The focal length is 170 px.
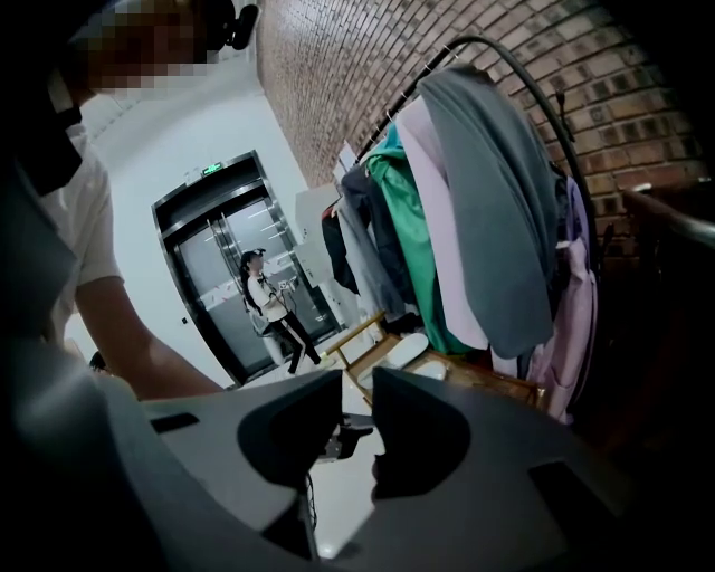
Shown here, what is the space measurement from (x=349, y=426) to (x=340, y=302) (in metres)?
1.686

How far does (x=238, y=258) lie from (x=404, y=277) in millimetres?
2600

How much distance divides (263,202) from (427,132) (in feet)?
9.224

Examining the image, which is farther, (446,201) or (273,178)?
(273,178)

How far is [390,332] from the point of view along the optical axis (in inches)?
32.49

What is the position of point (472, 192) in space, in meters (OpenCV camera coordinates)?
(0.159, -0.124, 0.188)

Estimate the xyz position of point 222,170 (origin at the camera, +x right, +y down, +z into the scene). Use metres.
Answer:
(-2.116, -1.790, 1.943)

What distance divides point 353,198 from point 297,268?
220.2cm

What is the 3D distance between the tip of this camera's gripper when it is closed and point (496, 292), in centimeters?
24.4

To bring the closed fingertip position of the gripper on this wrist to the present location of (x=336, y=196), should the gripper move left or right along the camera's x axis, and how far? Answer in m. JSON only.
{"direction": "left", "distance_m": 0.196}

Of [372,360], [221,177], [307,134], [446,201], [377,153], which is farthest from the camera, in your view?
[221,177]

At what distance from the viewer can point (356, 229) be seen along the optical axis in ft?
1.767

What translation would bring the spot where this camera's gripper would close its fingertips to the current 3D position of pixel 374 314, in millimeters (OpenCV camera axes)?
(95, 97, 689)

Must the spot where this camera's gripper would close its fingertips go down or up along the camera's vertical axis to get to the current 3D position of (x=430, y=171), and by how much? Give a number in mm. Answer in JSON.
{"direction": "up", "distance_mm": 246}

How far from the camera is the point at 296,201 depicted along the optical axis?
1.598 metres

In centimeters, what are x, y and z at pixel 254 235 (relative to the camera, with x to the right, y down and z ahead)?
(-156.9, -73.7, 230.0)

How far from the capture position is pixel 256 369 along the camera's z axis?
91.84 inches

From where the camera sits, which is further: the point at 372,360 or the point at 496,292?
the point at 372,360

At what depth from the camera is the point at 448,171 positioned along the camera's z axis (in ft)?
0.659

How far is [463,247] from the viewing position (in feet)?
0.760

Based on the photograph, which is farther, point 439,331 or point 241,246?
point 241,246

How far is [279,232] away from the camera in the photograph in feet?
7.908

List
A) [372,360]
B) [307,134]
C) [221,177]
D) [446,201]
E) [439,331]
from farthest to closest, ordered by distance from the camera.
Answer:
[221,177] > [307,134] > [372,360] > [439,331] > [446,201]

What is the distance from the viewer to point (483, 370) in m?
0.382

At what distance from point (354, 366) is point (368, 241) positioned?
0.532 metres

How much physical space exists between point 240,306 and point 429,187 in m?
2.771

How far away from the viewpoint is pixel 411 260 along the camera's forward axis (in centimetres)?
39.3
